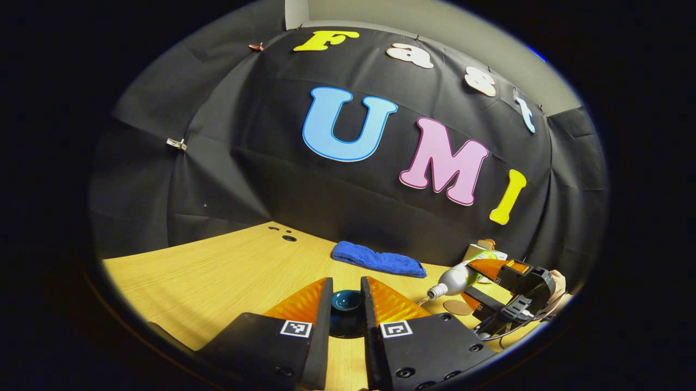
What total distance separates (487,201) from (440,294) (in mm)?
617

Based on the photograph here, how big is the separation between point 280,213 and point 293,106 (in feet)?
1.644

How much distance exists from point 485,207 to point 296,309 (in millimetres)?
814

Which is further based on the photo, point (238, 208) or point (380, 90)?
point (238, 208)

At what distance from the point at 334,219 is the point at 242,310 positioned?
0.514 m

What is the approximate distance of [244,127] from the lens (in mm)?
553

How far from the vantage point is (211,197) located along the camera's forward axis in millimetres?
529

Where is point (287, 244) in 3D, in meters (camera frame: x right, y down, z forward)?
(-0.197, 0.170, 0.522)

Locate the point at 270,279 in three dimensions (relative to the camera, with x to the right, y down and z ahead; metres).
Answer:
(-0.153, 0.182, 0.281)

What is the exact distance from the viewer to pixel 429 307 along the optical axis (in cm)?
29.2

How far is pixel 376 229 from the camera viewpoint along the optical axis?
25.45 inches

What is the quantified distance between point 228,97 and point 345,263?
83.5 cm

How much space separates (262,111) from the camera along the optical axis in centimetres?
55.9

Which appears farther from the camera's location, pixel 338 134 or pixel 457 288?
pixel 338 134

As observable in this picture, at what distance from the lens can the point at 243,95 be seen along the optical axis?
0.497m

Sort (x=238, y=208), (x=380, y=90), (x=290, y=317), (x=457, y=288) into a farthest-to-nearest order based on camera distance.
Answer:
(x=238, y=208) > (x=380, y=90) > (x=457, y=288) > (x=290, y=317)

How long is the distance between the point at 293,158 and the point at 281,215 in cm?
27.4

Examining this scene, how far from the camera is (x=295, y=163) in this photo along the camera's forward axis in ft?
2.002

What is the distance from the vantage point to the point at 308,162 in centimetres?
60.8

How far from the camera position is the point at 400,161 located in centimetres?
59.5

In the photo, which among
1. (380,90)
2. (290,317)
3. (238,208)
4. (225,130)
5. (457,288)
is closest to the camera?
(290,317)

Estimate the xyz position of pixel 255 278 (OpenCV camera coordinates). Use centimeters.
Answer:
(-17.7, 17.4, 26.2)

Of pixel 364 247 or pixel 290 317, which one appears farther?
pixel 364 247
